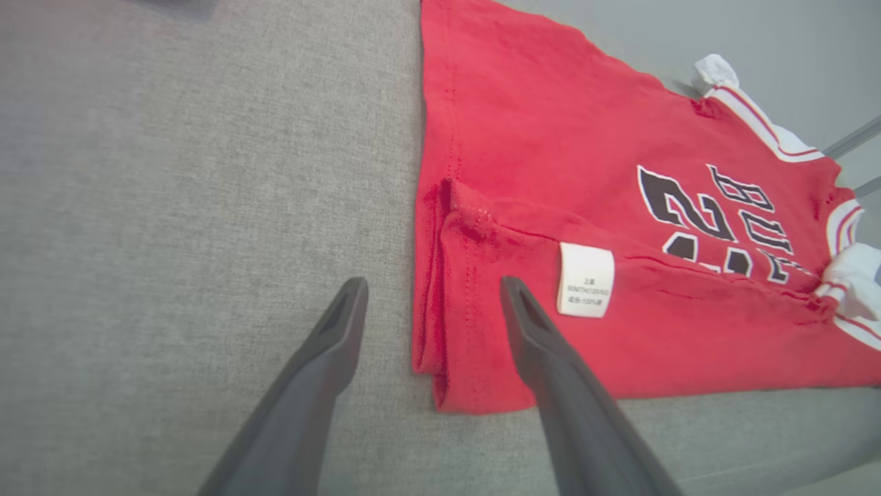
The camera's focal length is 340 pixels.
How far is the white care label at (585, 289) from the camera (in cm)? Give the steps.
Real size ≈ 3.1 cm
Endpoints: (584, 317), (588, 246)
Apparent size = √((588 − 584)² + (317 − 246)²) = 71 px
Distance = focal length × real size ÷ apparent size = 340 × 3.1 ÷ 71 = 14.8 cm
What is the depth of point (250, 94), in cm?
13.4
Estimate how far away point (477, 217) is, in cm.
13.1
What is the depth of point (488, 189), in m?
0.154
